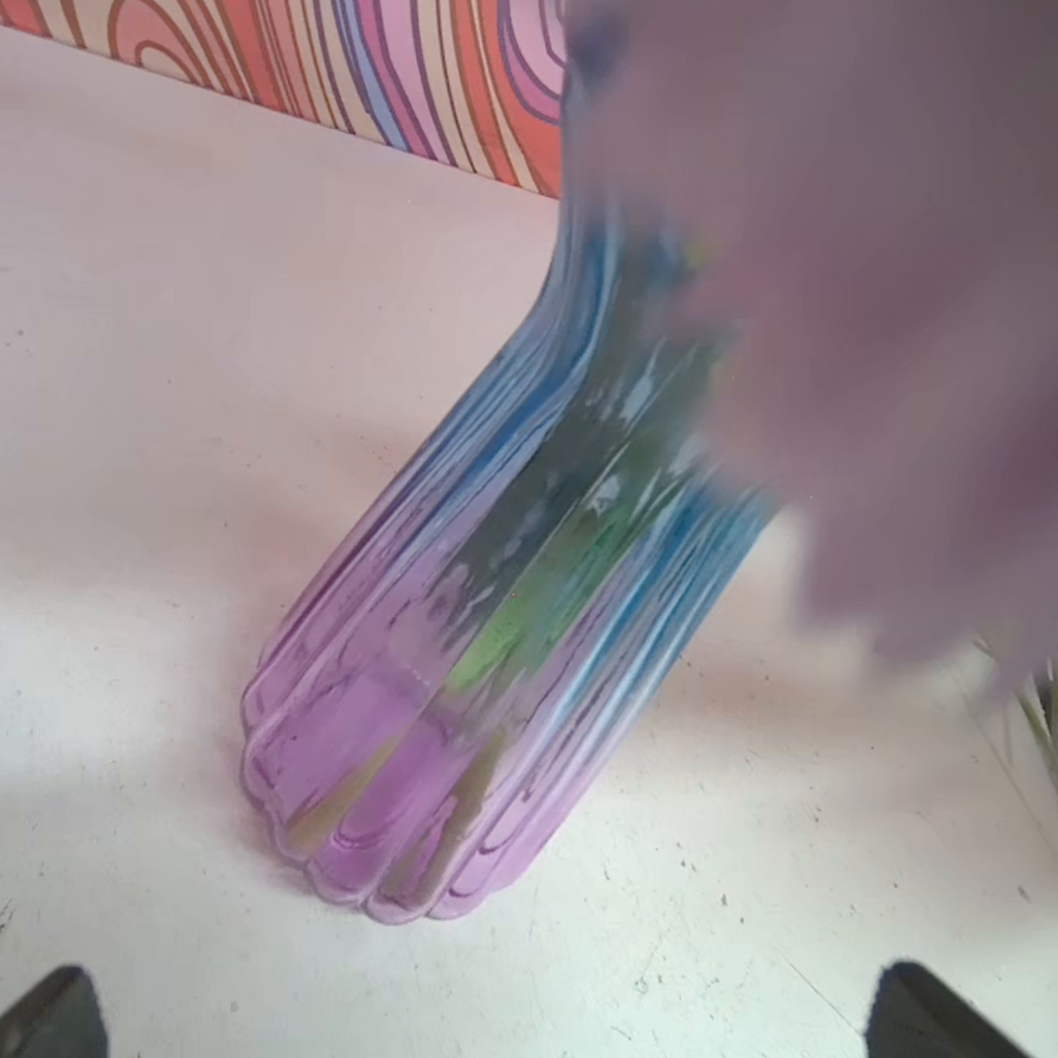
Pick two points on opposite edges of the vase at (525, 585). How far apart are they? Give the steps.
Physical size ≈ 7.5 cm
Edge pixels: (383, 491), (664, 678)
Size in pixels = √((664 − 383)² + (678 − 491)²) = 338 px
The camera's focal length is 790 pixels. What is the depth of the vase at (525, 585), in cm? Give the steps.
Depth = focal length × physical size / size in pixels = 790 × 7.5 / 338 = 17.5 cm
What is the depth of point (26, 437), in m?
0.290
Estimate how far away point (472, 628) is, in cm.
17.2
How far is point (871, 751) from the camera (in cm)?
40.3
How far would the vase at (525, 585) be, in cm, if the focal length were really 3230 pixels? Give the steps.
Depth = focal length × physical size / size in pixels = 3230 × 7.5 / 338 = 71.7 cm
